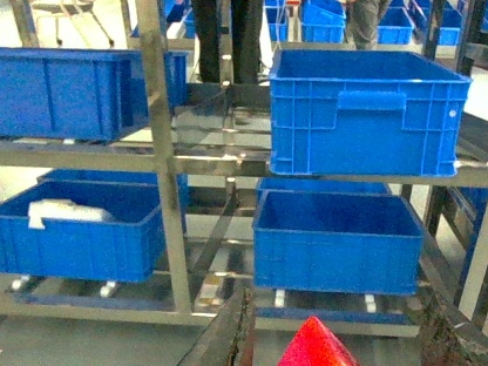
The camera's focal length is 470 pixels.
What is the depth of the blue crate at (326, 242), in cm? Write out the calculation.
Physical size ≈ 40.6 cm
Opposite edges: (255, 239), (422, 246)
Apparent size = √((422 − 255)² + (246 − 239)²) = 167 px
Distance from the camera = focal length × physical size ÷ apparent size = 470 × 40.6 ÷ 167 = 114.3 cm
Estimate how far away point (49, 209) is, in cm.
117.4
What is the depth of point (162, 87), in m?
0.84
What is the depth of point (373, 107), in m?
0.73
